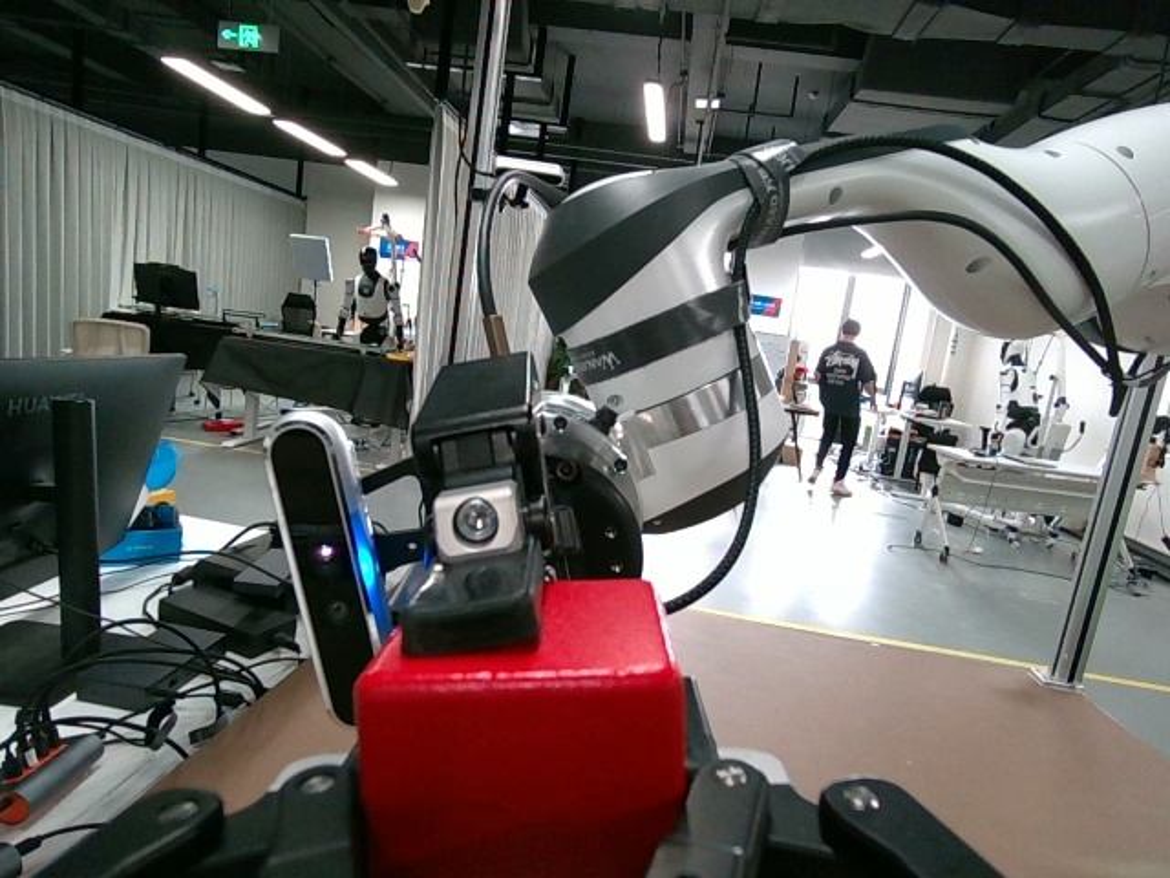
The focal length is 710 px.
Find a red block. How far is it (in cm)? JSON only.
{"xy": [531, 760], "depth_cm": 11.0}
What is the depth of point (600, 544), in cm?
29.0
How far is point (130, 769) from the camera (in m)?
0.71
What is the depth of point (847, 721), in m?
1.04
